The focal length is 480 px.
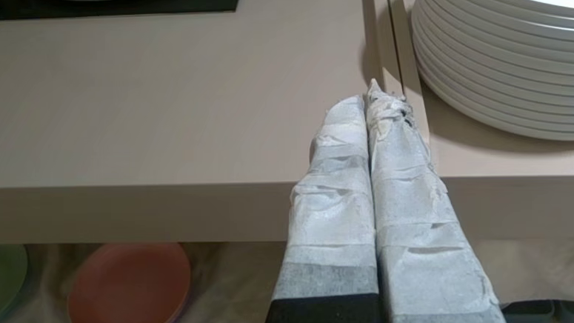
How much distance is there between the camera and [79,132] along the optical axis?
445mm

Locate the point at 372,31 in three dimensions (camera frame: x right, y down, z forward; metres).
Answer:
(0.094, -0.142, 0.508)

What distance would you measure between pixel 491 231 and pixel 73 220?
1.198 ft

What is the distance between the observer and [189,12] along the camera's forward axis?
0.574m

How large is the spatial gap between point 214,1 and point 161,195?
0.941 ft

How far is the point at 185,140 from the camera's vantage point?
42.3 cm

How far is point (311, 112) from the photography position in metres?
0.430

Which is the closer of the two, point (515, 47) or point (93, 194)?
point (515, 47)

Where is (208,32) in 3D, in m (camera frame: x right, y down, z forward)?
(-0.088, -0.147, 0.541)

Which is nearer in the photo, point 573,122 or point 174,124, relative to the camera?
point 573,122

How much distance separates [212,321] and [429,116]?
50.1cm

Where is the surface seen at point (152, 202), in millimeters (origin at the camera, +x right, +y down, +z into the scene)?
(-110, 33, 408)

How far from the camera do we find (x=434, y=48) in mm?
391

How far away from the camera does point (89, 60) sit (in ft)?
1.719

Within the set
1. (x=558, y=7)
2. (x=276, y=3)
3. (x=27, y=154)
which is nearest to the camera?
(x=558, y=7)

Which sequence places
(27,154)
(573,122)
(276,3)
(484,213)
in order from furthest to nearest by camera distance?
(276,3), (27,154), (484,213), (573,122)

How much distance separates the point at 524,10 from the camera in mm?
297

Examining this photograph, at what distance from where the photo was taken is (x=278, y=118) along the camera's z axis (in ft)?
1.412

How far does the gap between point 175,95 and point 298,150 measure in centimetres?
14.6

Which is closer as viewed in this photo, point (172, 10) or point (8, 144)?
point (8, 144)

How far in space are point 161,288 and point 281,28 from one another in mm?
475

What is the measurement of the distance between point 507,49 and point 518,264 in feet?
1.340

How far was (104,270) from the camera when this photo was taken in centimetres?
82.4
